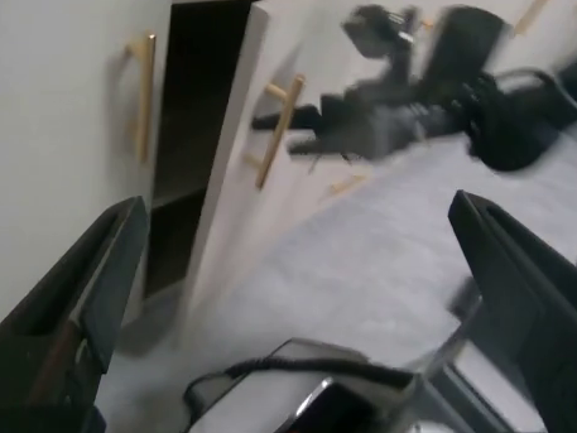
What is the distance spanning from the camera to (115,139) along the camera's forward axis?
431mm

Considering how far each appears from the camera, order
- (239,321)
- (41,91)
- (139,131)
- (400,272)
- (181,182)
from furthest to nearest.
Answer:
(400,272), (239,321), (181,182), (139,131), (41,91)

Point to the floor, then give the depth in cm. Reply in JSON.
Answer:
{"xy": [373, 272], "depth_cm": 118.5}

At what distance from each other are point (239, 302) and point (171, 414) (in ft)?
0.957

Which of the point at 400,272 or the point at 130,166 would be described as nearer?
the point at 130,166

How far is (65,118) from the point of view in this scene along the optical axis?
364 mm

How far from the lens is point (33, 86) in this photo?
0.319m

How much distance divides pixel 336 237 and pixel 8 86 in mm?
996

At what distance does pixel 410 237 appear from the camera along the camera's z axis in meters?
1.332

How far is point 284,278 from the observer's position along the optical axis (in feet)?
3.496

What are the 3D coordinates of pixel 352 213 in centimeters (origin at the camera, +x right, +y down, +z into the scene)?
(20.2, -0.7, 131.4)

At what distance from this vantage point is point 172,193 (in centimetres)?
59.9

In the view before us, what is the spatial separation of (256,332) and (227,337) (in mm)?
70

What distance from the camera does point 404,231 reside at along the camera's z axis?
1343 millimetres

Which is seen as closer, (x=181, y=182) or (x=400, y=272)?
(x=181, y=182)

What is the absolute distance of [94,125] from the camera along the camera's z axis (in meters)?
0.396

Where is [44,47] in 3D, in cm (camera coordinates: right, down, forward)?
(-18.5, -12.9, 30.5)

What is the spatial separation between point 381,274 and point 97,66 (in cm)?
98.8
